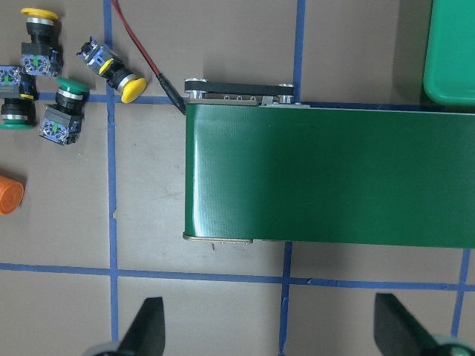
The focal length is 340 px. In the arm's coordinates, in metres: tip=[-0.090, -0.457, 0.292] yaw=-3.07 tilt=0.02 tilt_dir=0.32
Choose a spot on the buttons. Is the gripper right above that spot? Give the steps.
Buttons: pixel (63, 111)
Going straight down, the gripper lands at: (256, 206)
Offset right in the image ≈ -0.234 m
Offset up in the image ≈ 0.113 m
Image right, in the arm's axes = (cos(yaw), sin(yaw)) = (cos(-3.07), sin(-3.07)) = (-0.997, -0.072)
Image up, in the arm's axes = (-sin(yaw), cos(yaw)) = (0.072, -0.997)
Move = offset right · image right + offset up · image up = -0.234 · (-0.997, -0.072) + 0.113 · (0.072, -0.997) = (0.241, -0.096) m
Goal = tip + move = (-0.090, -0.457) + (0.241, -0.096) = (0.151, -0.553) m
Length of the move = √(0.241² + (-0.096)²) = 0.259 m
Lined up (within 0.02 m)? 0.259 ≥ 0.02, so no
